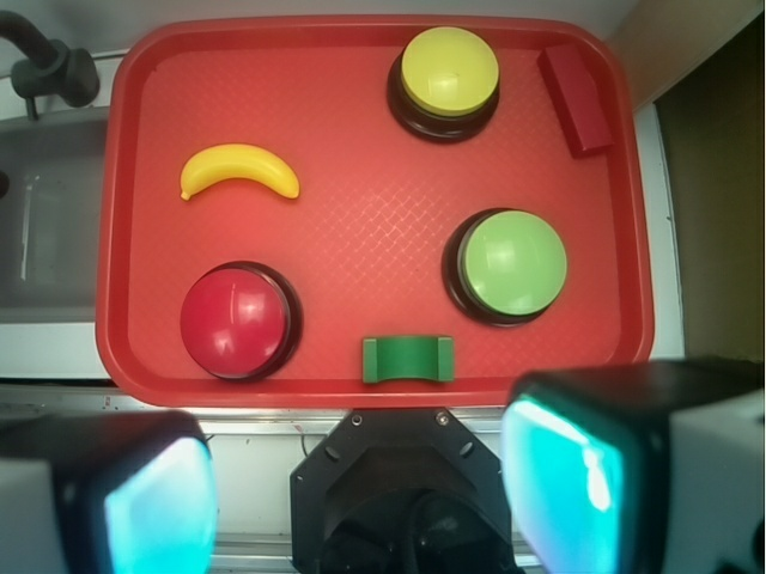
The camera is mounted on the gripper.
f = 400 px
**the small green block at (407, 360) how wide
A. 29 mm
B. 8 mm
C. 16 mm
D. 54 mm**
A. 29 mm

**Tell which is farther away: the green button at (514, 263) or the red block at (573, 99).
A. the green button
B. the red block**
B. the red block

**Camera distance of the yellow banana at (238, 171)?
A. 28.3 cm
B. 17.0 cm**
A. 28.3 cm

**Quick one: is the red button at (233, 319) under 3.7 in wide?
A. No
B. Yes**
B. Yes

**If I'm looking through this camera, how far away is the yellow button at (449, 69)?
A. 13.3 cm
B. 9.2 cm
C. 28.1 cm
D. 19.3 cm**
C. 28.1 cm

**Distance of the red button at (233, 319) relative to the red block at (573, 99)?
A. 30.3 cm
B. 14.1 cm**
A. 30.3 cm

